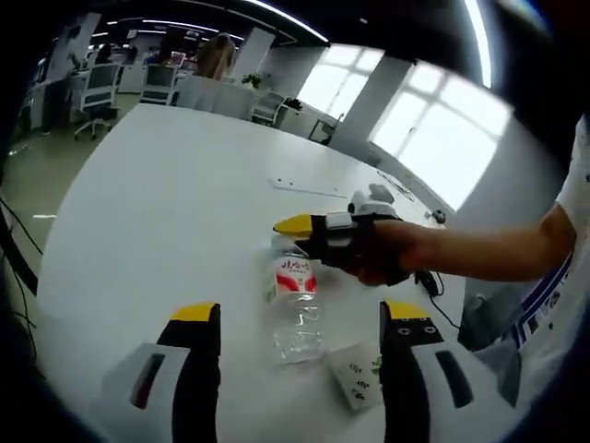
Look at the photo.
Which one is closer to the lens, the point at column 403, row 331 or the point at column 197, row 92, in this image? the point at column 403, row 331
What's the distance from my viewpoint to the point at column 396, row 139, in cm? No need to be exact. 247 cm
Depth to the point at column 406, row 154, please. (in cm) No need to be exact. 238 cm
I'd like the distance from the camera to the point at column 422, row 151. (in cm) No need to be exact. 218 cm
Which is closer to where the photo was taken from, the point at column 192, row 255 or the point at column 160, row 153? the point at column 192, row 255
